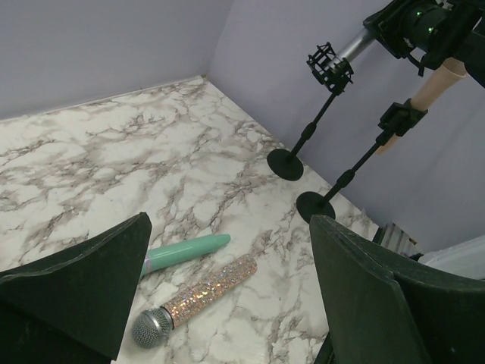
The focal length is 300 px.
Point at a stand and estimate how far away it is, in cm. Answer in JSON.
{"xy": [399, 117], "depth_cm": 52.8}
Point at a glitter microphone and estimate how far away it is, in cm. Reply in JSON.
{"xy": [152, 327], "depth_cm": 39.1}
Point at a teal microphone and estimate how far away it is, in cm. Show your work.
Location: (162, 257)
Opposite edges: (179, 242), (186, 260)
Apparent size = sqrt((186 - 179)^2 + (260 - 242)^2) = 19 px
Physical size ≈ 3.2 cm
Depth = focal length * physical size / apparent size = 300 * 3.2 / 19 = 50.5 cm
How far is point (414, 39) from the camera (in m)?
0.442
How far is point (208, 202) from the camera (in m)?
0.634
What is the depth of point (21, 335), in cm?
6.3
